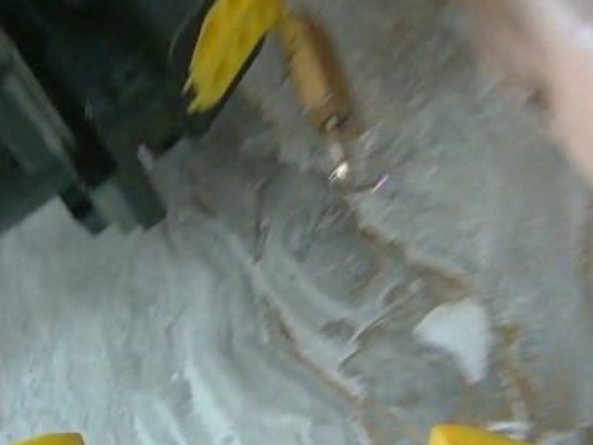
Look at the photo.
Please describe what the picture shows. The picture shows a blurry view of a grey, brown-veined surface bearing a brown elongated item with a shiny end, with a bright yellow item and a dark structure near the top left.
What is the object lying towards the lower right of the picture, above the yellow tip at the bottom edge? It is a flat, white, irregularly shaped item whose exact identity is unclear.
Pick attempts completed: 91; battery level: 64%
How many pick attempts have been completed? 91 pick attempts
How far does the point at (x=312, y=78) sit from the worktop at (x=268, y=311)? 3.0 inches
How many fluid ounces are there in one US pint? 16 US fluid ounces
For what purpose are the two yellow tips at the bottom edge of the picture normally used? Gripping and holding objects
How far does the worktop at (x=268, y=311) lie from the point of view of this shot? 8.1 inches
